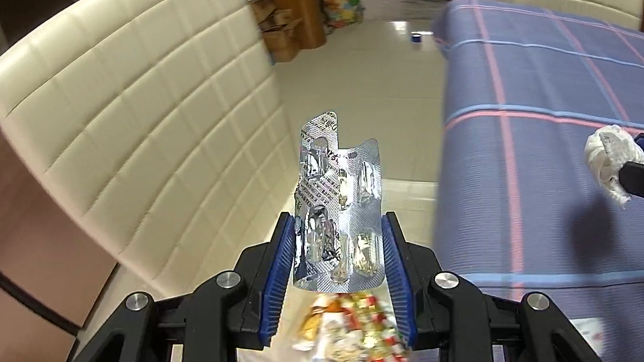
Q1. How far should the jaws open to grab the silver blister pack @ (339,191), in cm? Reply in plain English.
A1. The silver blister pack @ (339,191) measures 3.3 cm across.

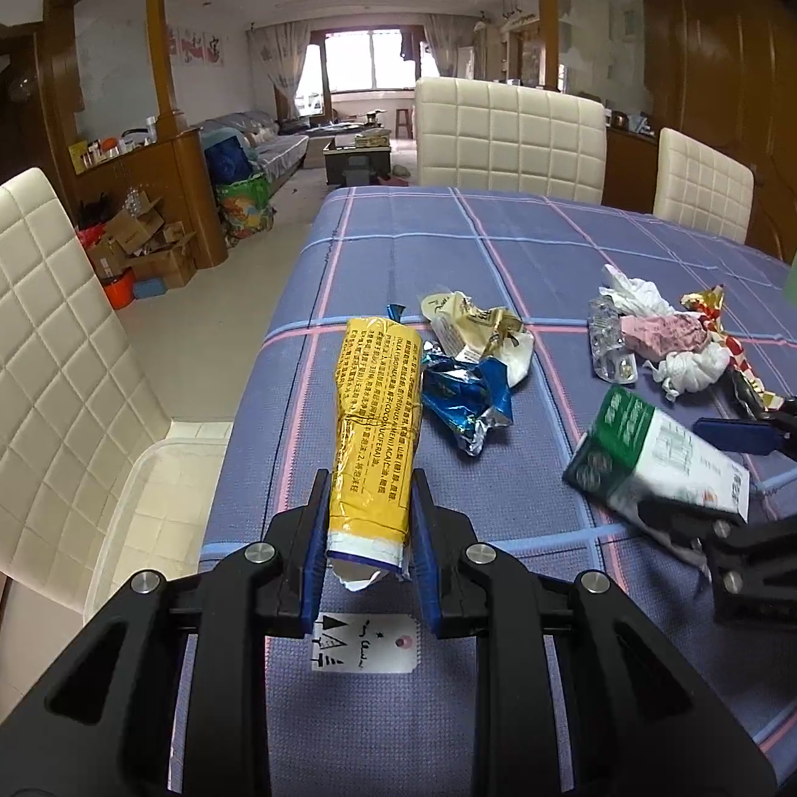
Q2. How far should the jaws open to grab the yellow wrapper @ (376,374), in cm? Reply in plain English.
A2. The yellow wrapper @ (376,374) measures 2.3 cm across.

